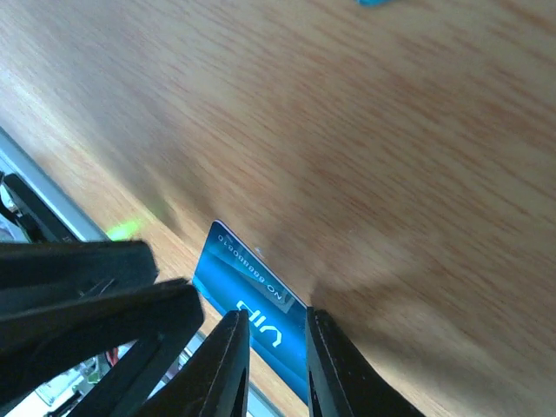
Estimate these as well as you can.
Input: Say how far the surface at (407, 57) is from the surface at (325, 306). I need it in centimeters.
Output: 6 centimeters
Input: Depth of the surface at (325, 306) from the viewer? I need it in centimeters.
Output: 9 centimeters
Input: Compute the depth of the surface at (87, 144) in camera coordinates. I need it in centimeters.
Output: 14 centimeters
